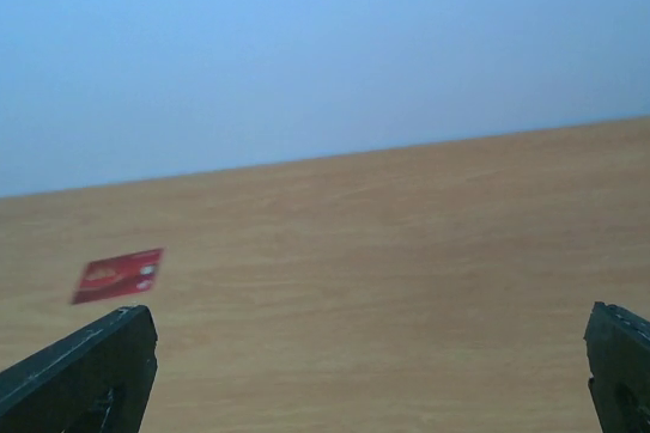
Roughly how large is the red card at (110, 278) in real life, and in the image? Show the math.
True span ~ 8.3 cm
Edges: (79, 284), (157, 269)
Apparent span = sqrt((157 - 79)**2 + (284 - 269)**2) = 79 px
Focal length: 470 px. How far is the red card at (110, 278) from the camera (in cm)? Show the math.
Distance = focal length * true span / apparent span = 470 * 8.3 / 79 = 49.4 cm
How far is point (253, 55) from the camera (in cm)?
48.0
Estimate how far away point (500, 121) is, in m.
0.532
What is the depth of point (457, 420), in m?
0.319
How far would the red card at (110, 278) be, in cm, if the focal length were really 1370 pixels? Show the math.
Distance = focal length * true span / apparent span = 1370 * 8.3 / 79 = 143.9 cm
